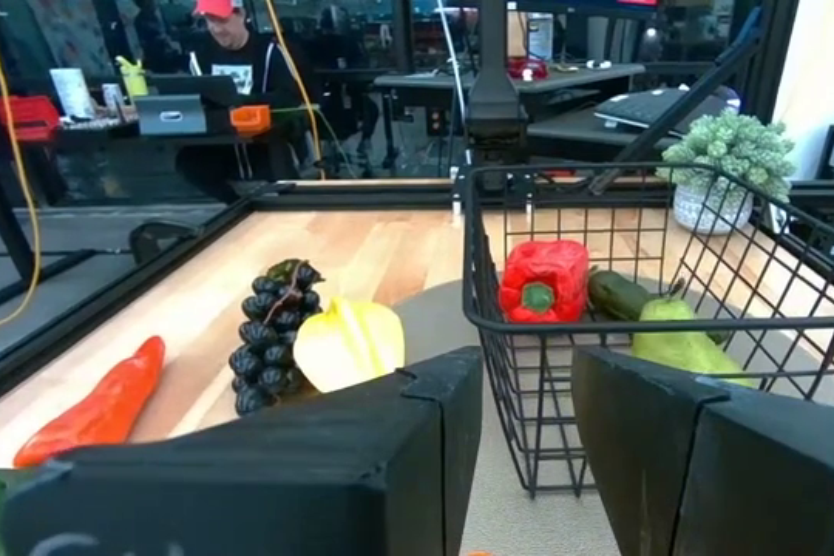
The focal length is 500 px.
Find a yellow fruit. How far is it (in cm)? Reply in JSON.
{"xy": [348, 348], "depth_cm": 32.4}
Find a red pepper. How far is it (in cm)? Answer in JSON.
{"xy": [547, 269], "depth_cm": 40.9}
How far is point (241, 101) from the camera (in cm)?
203.1
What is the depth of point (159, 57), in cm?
268.2
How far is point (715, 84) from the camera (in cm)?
66.7
